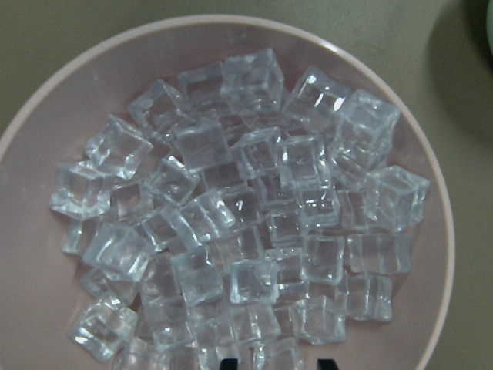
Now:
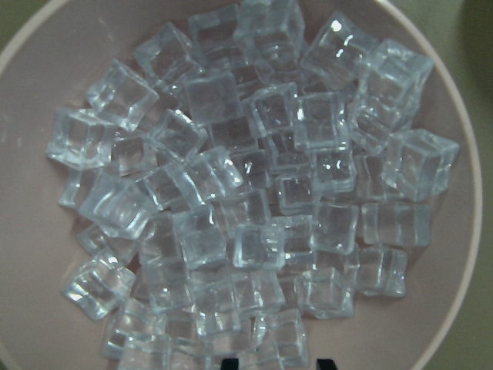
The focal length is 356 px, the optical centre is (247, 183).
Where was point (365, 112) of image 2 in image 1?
[343, 154]
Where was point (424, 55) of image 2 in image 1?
[391, 104]
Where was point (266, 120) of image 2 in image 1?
[253, 162]
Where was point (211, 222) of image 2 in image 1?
[207, 262]
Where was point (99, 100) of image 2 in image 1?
[98, 153]
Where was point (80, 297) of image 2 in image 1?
[86, 339]
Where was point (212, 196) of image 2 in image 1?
[208, 236]
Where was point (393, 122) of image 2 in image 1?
[368, 164]
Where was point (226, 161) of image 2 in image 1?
[219, 202]
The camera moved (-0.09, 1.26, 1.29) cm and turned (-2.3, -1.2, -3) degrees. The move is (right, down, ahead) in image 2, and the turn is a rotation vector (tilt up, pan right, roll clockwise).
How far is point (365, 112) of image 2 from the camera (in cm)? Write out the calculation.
Match in image 1: (343, 154)
Lens distortion: small
Corrected for the turn = (343, 154) rotated by (2.3, 1.2, 3) degrees = (353, 145)
Parallax in y = 145 − 112 = 33 px
Pixels from centre = 145 − 183 = -38 px
Depth = (focal length × move down − pixels from centre × move ahead) ÷ parallax = (356 × 1.26 − (-38) × 1.29) ÷ 33 = (448.56 − (-49.02)) ÷ 33 = 497.58 ÷ 33 = 15.1 cm
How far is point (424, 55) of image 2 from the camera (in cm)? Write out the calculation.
Match in image 1: (391, 104)
Lens distortion: small
Corrected for the turn = (391, 104) rotated by (2.3, 1.2, 3) degrees = (406, 96)
Parallax in y = 96 − 55 = 41 px
Pixels from centre = 96 − 183 = -87 px
Depth = (focal length × move down − pixels from centre × move ahead) ÷ parallax = (356 × 1.26 − (-87) × 1.29) ÷ 41 = (448.56 − (-112.23)) ÷ 41 = 560.79 ÷ 41 = 13.7 cm
